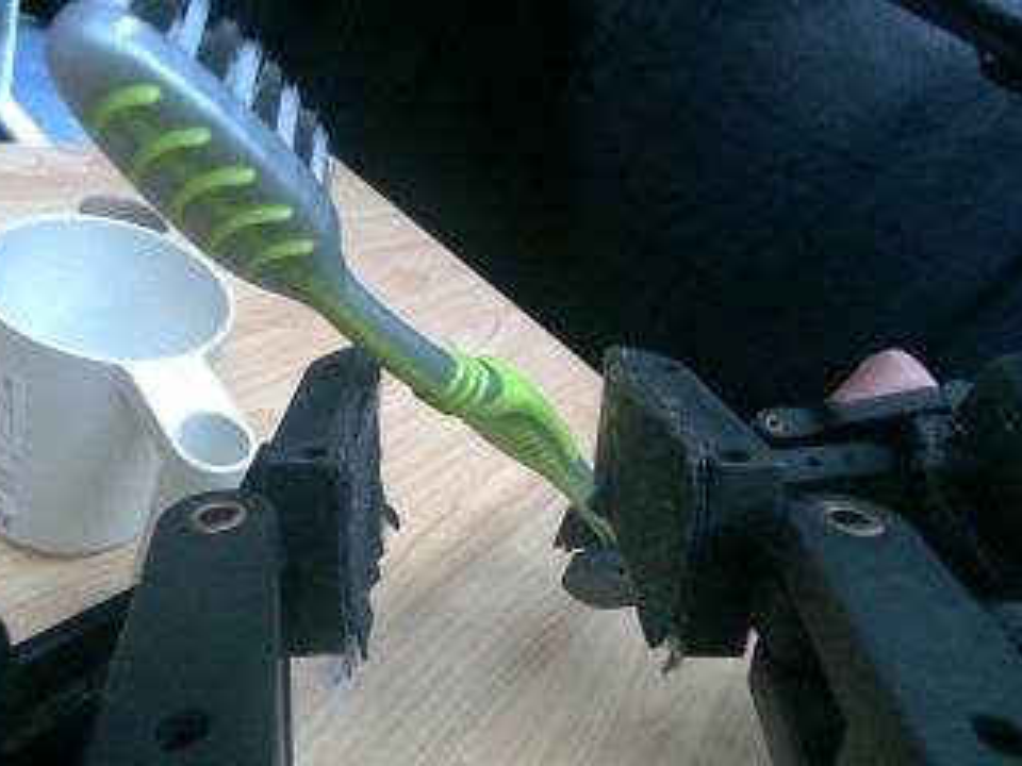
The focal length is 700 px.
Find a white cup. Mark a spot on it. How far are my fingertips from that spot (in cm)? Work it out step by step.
Where the fingertips would meet: at (487, 429), depth ≈ 11.4 cm
White cup: at (110, 432), depth ≈ 20.4 cm
Forward = object depth − fingertip depth = 20.4 − 11.4 = 9.0 cm
Right of the fingertips ≈ -10.3 cm
Down from the fingertips ≈ 0.7 cm
Straight-line distance = √(forward² + right² + down²) = √(9.0² + (-10.3)² + 0.7²) = 13.7 cm
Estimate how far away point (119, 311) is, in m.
0.253
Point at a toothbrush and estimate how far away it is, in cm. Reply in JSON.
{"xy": [199, 122], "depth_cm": 6.3}
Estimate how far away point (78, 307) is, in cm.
24.6
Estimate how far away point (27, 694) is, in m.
0.061
